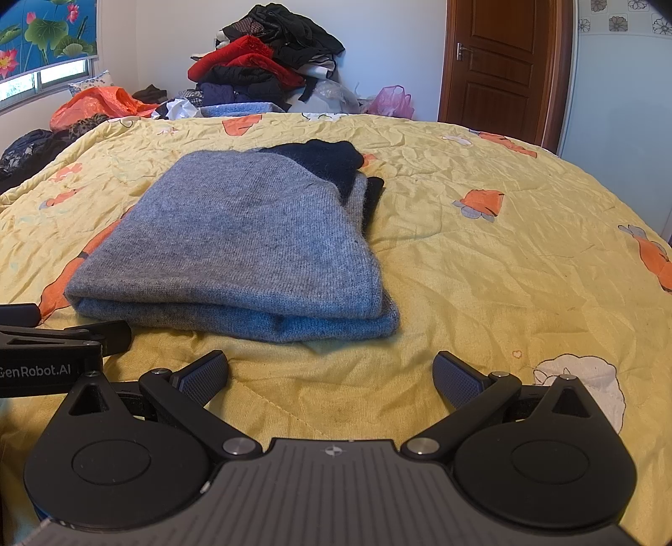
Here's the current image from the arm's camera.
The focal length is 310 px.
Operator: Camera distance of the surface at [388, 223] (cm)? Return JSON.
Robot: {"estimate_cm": 25.2}
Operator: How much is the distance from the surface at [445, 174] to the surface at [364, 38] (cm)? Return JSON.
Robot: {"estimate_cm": 214.7}
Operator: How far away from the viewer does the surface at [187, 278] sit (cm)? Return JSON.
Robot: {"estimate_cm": 15.5}
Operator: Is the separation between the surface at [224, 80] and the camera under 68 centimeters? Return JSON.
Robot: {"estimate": false}
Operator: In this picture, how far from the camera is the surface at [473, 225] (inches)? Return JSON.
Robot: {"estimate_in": 10.1}
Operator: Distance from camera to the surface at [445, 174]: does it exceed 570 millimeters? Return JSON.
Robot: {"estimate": false}
